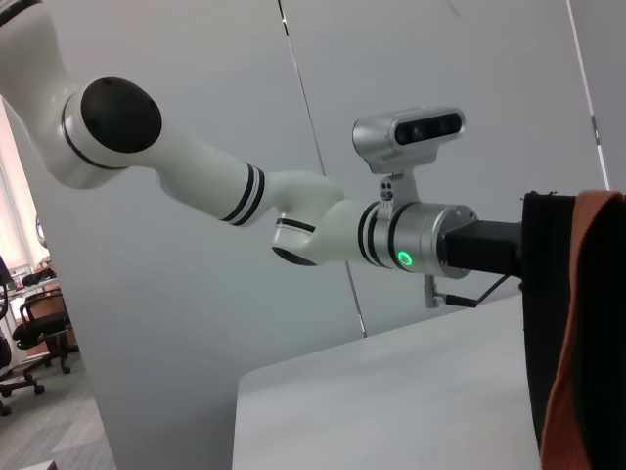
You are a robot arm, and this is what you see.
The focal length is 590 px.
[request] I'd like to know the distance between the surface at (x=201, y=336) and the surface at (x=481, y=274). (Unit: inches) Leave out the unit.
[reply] 16.6
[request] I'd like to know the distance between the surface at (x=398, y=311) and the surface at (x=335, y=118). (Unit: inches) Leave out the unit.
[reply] 11.7
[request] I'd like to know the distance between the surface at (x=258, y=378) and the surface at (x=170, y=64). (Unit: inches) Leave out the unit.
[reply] 17.5
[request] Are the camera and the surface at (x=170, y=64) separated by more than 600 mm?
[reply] yes
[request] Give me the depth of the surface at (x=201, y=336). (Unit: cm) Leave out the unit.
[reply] 84.3
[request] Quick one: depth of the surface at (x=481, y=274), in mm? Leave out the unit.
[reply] 894
